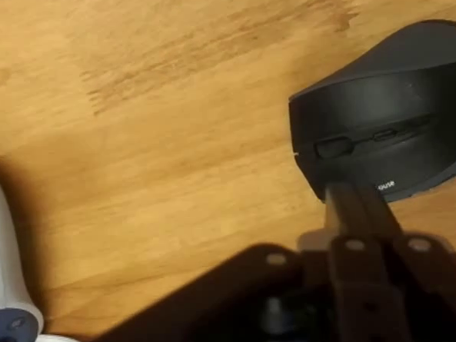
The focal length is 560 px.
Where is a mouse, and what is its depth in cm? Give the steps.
Location: (401, 121)
Opposite edges: (369, 50), (448, 179)
Span in the image = √((448 − 369)² + (179 − 50)²) = 151 px
Physical span ≈ 6.4 cm
Distance from the camera = focal length × physical span / span in the image = 560 × 6.4 / 151 = 23.7 cm
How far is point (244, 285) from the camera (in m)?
0.110
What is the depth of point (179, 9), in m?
0.265
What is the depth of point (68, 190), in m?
0.291
